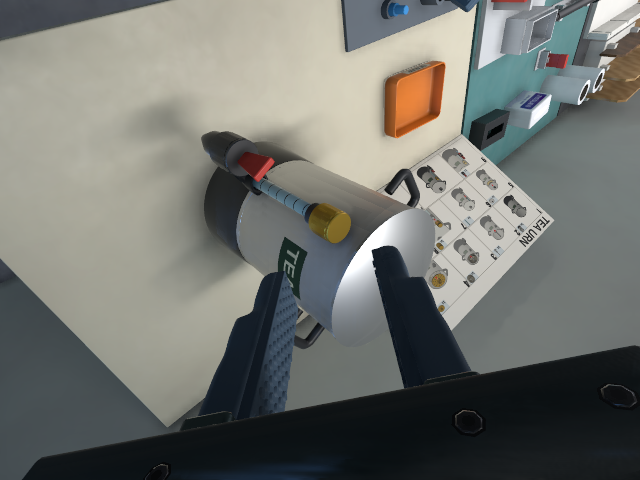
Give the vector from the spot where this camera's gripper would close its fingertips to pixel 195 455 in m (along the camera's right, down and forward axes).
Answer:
(-0.027, 0.020, -0.091)

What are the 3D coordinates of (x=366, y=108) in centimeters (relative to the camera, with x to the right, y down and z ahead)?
(8.4, -23.7, 65.1)

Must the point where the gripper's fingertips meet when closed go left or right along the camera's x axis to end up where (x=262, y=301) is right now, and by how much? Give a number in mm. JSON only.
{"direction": "left", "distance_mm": 26}

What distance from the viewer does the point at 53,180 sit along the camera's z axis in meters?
0.381

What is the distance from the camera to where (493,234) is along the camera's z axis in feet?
2.582

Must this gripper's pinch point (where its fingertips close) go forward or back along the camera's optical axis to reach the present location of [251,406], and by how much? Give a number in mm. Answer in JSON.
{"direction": "back", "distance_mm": 66}

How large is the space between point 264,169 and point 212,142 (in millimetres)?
71

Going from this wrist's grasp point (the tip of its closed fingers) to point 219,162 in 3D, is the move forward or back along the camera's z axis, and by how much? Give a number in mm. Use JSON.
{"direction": "forward", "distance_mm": 200}

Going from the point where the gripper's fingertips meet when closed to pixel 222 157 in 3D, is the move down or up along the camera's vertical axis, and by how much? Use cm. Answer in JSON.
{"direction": "up", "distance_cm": 9.5}

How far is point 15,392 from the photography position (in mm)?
768

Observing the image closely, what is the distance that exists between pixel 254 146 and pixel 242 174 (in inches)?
1.18

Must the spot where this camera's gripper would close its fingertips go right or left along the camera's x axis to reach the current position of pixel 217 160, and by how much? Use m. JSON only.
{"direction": "left", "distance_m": 0.106}

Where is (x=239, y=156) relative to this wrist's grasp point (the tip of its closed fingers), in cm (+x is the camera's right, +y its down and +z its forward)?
(-8.3, -9.7, 19.6)

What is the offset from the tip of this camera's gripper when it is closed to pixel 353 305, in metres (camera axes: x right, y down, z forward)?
(0.028, 0.048, 0.207)

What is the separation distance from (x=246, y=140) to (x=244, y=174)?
0.034 metres

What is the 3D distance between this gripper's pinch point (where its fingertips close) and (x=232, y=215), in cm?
33.8

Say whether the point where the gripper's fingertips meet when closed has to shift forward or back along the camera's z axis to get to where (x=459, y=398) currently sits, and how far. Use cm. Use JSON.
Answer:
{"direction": "back", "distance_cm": 9.5}

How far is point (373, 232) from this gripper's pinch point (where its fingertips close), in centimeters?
19.5

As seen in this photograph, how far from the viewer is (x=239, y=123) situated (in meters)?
0.496

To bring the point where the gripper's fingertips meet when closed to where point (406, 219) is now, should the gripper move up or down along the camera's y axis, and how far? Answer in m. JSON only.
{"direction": "up", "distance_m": 0.038}
